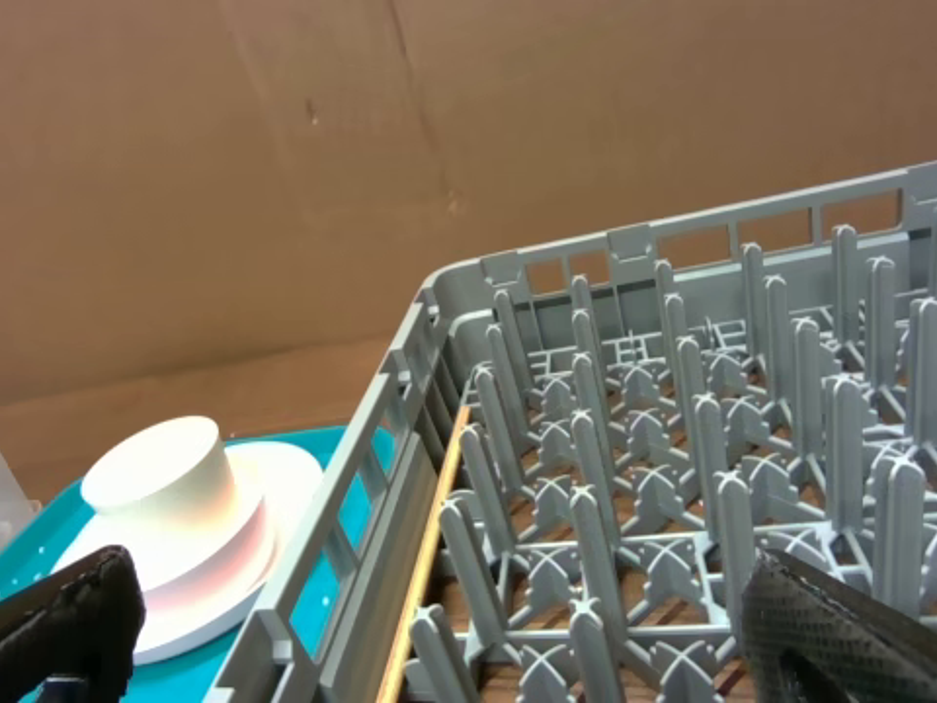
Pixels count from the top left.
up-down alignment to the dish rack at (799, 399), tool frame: down: 8.6 centimeters
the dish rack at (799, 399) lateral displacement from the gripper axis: right: 18.3 centimeters
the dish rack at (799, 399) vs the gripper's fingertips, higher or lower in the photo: higher
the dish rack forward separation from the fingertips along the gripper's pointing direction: 21.2 centimeters
